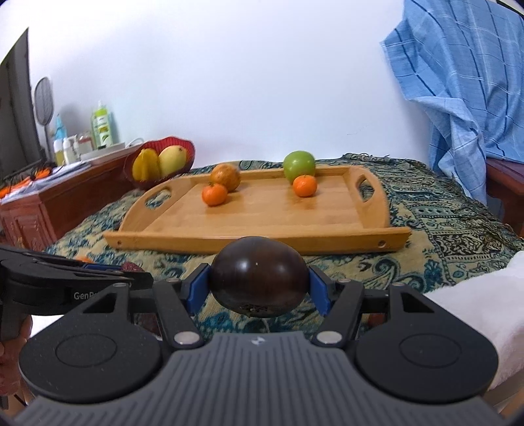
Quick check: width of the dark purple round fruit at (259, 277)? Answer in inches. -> I'd estimate 2.0in.
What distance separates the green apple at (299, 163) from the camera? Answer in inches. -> About 15.7in from the camera.
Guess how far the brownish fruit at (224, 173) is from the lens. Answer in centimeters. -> It's roughly 40.9cm from the lens.
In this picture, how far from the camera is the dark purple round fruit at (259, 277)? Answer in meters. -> Approximately 0.112m.
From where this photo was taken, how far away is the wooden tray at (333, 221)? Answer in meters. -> It's roughly 0.289m from the lens.
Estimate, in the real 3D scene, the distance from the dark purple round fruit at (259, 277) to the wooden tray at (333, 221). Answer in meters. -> Estimated: 0.200m.
